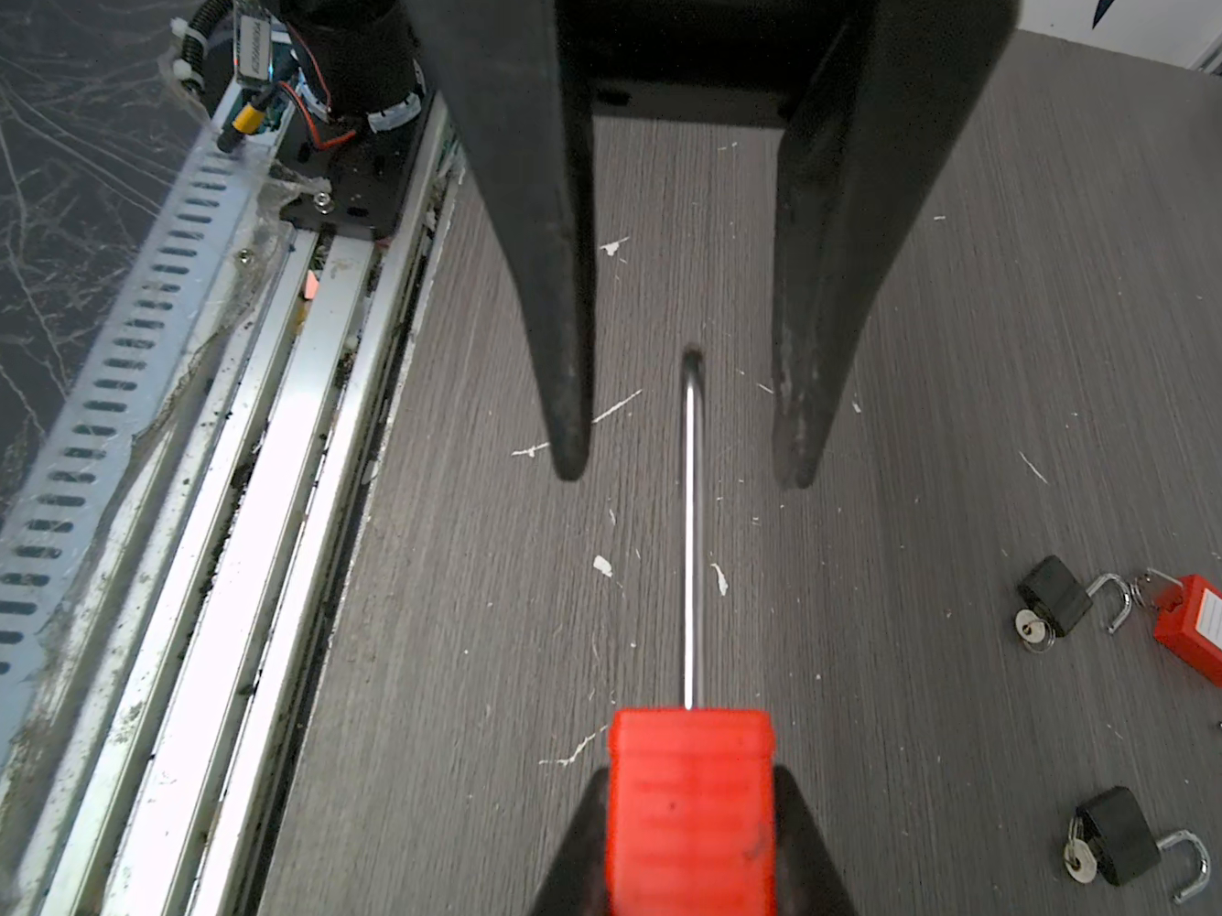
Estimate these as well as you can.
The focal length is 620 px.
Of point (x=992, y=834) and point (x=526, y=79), point (x=526, y=79) is higher.
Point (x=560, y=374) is 21.5 centimeters above the work surface.
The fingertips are 20.2 centimeters off the work surface.
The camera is 30.7 centimeters above the work surface.
